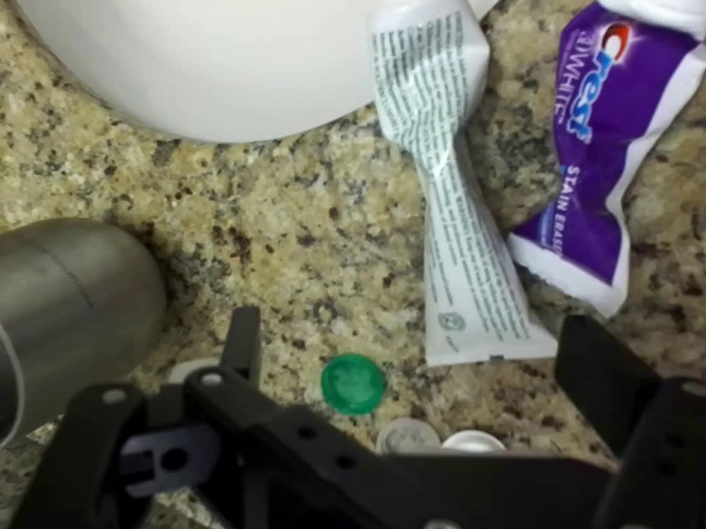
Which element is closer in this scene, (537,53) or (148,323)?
(537,53)

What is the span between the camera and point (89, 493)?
0.08 metres

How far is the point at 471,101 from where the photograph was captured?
0.22m

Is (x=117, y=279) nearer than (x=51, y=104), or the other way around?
(x=117, y=279)

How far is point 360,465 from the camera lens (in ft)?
0.28

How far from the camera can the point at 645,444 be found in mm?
94

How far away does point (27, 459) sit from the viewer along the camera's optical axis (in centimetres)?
35.0

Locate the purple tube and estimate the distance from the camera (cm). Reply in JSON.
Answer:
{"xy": [605, 137], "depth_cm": 20.0}

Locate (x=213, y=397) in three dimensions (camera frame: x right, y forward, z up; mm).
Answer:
(-28, 107, -26)

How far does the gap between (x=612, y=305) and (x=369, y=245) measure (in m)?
0.10

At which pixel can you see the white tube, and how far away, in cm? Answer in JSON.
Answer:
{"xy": [454, 212], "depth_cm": 21.7}

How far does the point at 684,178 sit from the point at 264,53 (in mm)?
185

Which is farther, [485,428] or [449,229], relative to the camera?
[485,428]

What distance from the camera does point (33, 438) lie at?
0.36m

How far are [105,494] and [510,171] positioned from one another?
197mm

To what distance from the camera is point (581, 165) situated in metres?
0.21

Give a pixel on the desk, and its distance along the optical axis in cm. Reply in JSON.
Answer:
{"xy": [283, 240], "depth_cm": 27.2}

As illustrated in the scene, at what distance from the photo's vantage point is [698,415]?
0.11 meters

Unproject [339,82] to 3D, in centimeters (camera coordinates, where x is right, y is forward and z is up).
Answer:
(-0.7, 25.0, 8.3)

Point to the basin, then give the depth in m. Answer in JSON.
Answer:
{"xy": [231, 76], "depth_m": 0.268}

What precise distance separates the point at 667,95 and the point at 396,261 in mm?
121
